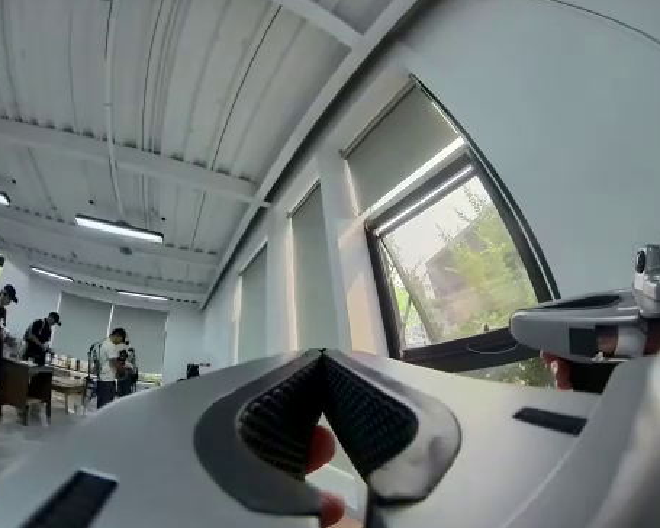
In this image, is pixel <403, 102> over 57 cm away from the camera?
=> yes
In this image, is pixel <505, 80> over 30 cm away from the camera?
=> yes
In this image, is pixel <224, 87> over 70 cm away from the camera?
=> yes
